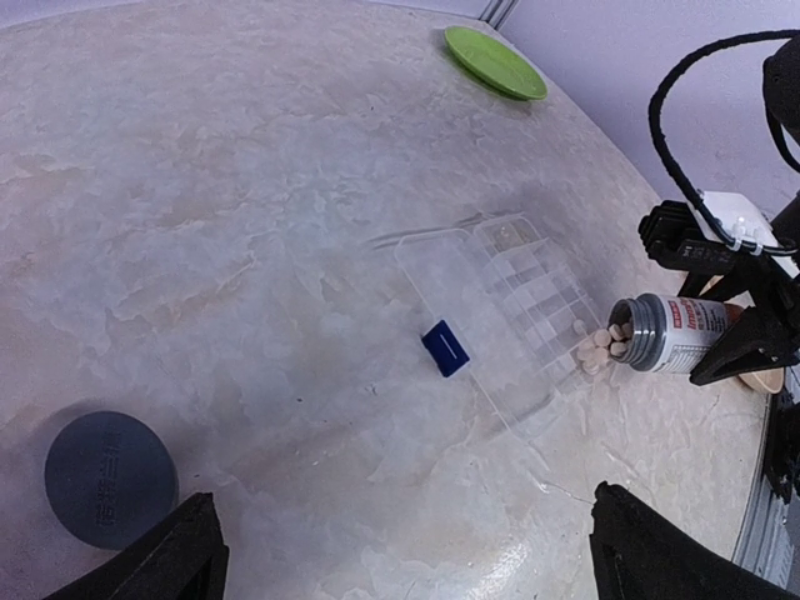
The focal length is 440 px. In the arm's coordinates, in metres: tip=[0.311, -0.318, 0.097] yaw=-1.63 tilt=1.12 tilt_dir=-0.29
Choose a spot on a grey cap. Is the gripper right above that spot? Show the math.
Grey cap: at (110, 479)
Where the gripper would land: (313, 539)
Error right in the image ~ -0.082 m
Error up in the image ~ 0.008 m
Image right, in the arm's axes = (cos(yaw), sin(yaw)) = (cos(-1.63), sin(-1.63)) = (-0.059, -0.998)
Image up, in the arm's axes = (-sin(yaw), cos(yaw)) = (0.998, -0.059)
Move = error right * image right + error up * image up = -0.082 * (-0.059, -0.998) + 0.008 * (0.998, -0.059) = (0.013, 0.081) m
Goal = tip + move = (0.311, -0.318) + (0.013, 0.081) = (0.324, -0.237) m
Distance to move = sqrt(0.013**2 + 0.081**2) = 0.082 m
Lined up (within 0.02 m)? 0.082 >= 0.02, so no
